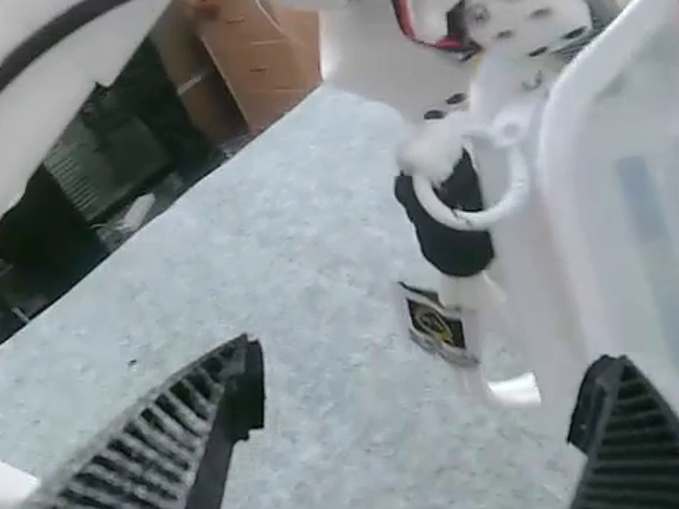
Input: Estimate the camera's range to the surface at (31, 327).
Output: approx. 63.9cm
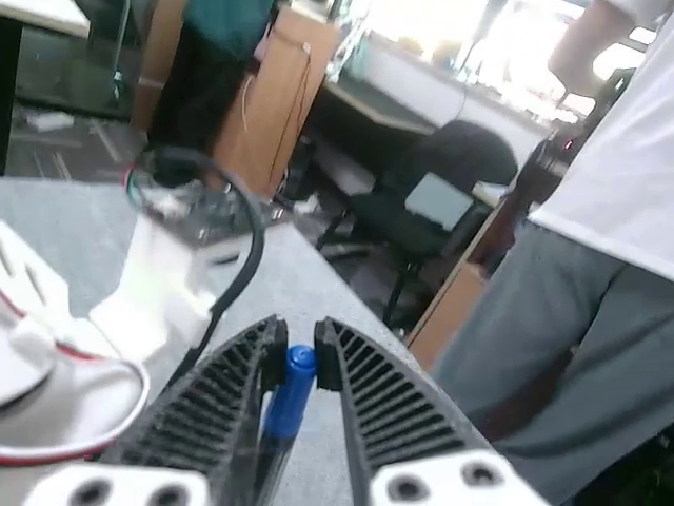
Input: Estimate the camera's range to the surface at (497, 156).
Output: approx. 167.7cm
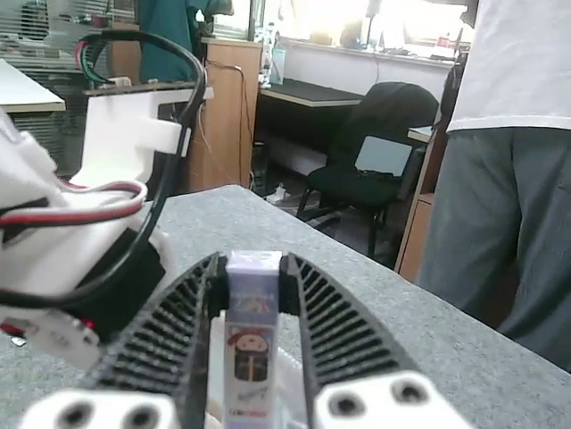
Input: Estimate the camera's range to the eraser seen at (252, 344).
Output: approx. 13.3cm
